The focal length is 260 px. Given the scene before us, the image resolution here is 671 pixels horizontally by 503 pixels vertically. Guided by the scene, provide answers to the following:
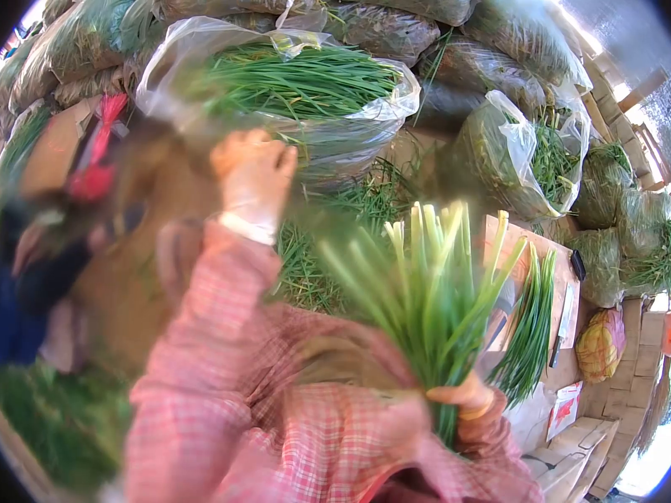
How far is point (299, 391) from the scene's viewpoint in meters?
0.279

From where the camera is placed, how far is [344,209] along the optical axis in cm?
77.7

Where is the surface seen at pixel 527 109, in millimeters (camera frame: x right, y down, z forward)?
(824, -615, 754)

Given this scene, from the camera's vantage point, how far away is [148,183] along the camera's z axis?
2.356 ft

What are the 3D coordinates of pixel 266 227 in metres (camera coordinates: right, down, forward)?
(-0.067, -0.024, 0.243)

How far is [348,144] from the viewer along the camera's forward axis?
0.606 meters

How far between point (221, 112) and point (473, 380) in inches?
25.61

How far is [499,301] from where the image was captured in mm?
528

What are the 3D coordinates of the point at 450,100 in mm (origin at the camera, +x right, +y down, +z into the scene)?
(439, -584, 798)

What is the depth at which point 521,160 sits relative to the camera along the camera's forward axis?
1.537ft

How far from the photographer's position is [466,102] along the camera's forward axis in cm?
78.2

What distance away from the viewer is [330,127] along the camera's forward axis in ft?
1.723

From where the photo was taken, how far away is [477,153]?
2.129ft
